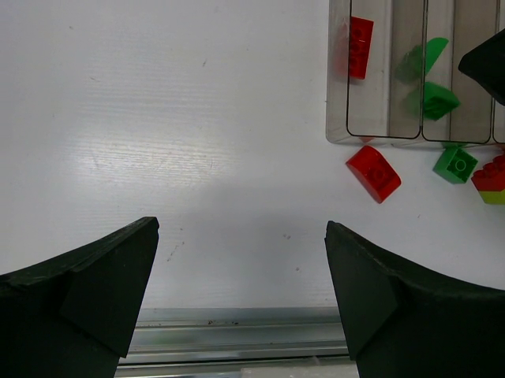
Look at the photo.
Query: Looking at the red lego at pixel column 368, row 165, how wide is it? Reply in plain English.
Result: About 3.7 cm, judging by the image.
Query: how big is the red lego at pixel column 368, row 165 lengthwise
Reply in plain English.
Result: close to 5.9 cm
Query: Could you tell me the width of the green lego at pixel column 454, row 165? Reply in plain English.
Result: I'd say 3.8 cm.
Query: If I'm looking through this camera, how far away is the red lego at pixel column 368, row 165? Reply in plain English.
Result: It's 33.9 cm away.
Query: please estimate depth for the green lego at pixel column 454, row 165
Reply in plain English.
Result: 35.4 cm from the camera.
